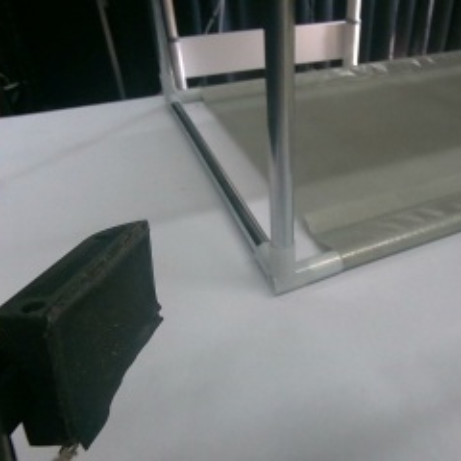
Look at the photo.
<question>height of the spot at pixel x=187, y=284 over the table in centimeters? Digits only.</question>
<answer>0.0</answer>
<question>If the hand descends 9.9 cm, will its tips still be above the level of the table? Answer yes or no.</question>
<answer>No.</answer>
